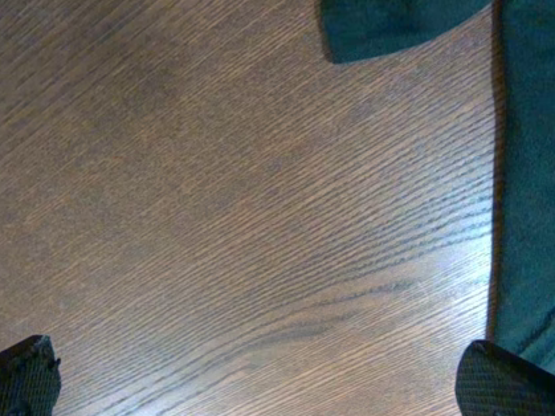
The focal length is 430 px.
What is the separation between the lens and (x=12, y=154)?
0.702 ft

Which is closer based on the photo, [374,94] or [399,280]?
[374,94]

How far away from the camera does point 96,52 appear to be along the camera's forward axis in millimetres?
198

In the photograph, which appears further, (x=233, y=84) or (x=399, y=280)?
(x=399, y=280)

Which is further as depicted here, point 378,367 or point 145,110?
point 378,367

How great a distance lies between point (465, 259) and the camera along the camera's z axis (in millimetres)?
220

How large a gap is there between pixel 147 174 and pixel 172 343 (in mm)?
98

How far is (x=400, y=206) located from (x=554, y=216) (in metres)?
0.072

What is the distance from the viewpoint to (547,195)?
20.7 cm

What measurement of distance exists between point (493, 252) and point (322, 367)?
0.355 ft

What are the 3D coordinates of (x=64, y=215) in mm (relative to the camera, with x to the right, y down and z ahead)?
(-113, 4, 222)

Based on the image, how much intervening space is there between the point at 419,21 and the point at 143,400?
0.249 m

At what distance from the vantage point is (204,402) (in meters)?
0.251

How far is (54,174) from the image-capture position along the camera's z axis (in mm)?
216

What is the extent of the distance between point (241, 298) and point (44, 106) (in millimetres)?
140

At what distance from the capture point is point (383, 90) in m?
0.199

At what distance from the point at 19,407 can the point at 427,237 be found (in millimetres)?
187

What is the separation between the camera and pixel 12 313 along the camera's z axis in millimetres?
240

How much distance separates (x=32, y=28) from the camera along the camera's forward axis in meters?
0.196

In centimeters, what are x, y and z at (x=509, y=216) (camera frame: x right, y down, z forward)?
(11.1, 0.4, 21.1)

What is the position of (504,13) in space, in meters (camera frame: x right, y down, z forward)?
(0.097, -0.083, 0.186)
